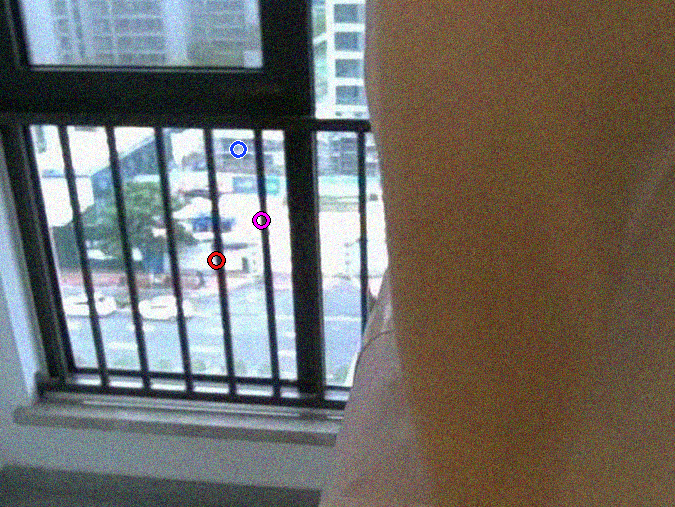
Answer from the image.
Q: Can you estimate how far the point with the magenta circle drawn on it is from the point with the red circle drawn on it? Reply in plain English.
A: I'd say 0.18 m.
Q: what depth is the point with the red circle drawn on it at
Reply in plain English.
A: Estimated at 2.13 m.
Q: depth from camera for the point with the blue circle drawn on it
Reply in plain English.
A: Its depth is about 2.01 m.
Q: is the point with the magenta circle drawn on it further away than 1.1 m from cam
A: Yep.
